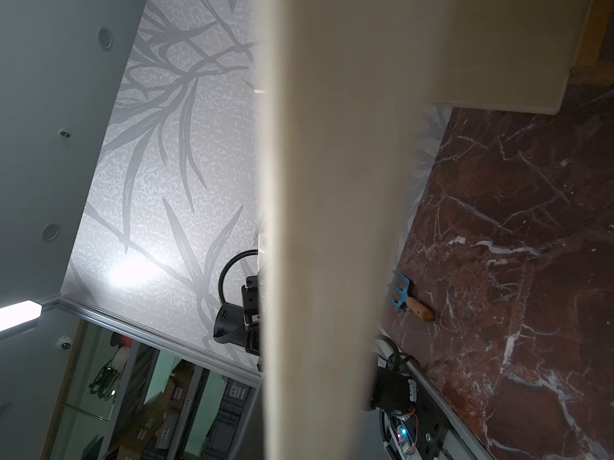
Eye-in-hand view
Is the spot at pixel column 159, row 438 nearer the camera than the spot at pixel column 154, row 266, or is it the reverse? The spot at pixel column 159, row 438, by the look of it.
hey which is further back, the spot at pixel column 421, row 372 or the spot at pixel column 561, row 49 The spot at pixel column 421, row 372 is more distant.
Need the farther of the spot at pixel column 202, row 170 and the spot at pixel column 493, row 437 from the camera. I'd go with the spot at pixel column 202, row 170.
